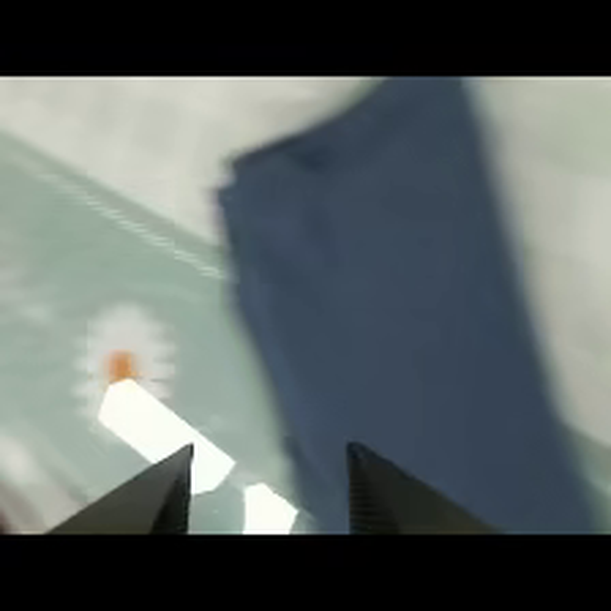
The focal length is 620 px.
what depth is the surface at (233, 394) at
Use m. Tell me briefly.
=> It's 0.479 meters away.
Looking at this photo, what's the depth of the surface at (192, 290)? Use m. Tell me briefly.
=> Close to 0.500 meters.
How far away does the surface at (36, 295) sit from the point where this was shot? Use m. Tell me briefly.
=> 0.653 meters from the camera.
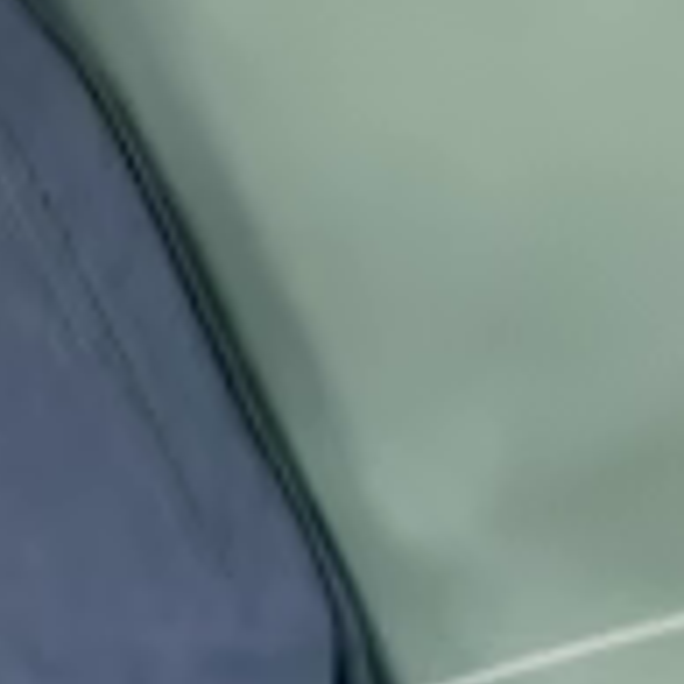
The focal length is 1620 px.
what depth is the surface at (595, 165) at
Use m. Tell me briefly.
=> It's 0.178 meters away.
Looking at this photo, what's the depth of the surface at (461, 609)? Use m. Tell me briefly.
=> Close to 0.205 meters.
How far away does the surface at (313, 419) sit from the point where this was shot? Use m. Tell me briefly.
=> 0.209 meters from the camera.
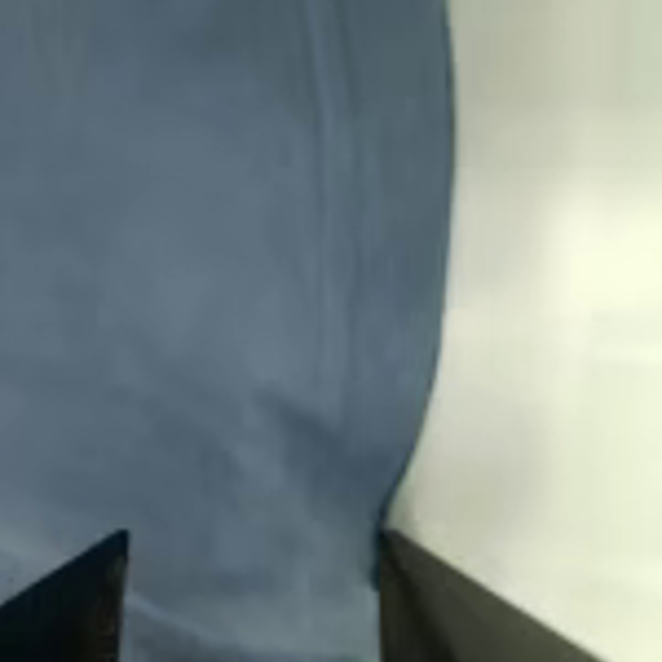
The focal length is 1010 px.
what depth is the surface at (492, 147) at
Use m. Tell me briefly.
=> It's 0.171 meters away.
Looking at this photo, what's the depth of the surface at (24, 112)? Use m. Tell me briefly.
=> Close to 0.201 meters.
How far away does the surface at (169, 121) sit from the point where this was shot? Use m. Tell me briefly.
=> 0.191 meters from the camera.
